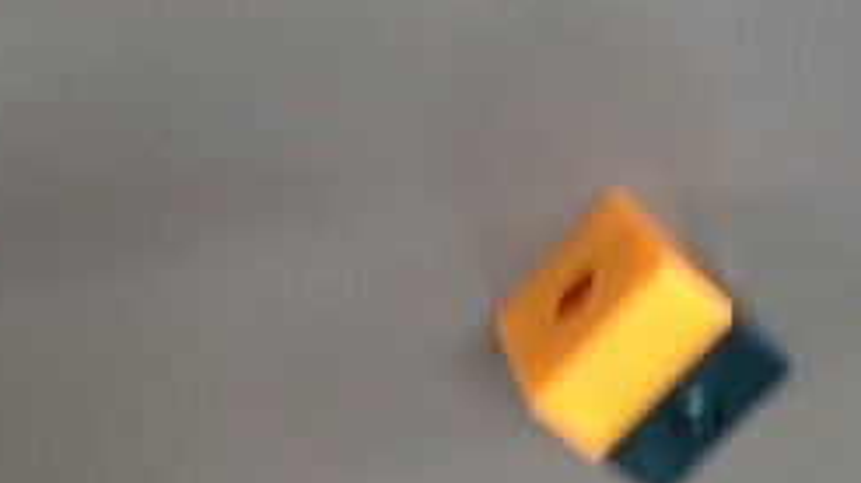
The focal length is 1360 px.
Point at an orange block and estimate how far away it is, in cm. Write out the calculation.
Position in the image: (614, 313)
Opposite edges: (530, 406), (679, 249)
Size in the image = sqrt((679 - 530)^2 + (406 - 249)^2) = 216 px
Real size ≈ 7.6 cm
Distance = focal length * real size / size in the image = 1360 * 7.6 / 216 = 47.9 cm
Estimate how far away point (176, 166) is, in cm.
52.6
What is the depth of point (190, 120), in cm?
52.2
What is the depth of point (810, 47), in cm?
52.0
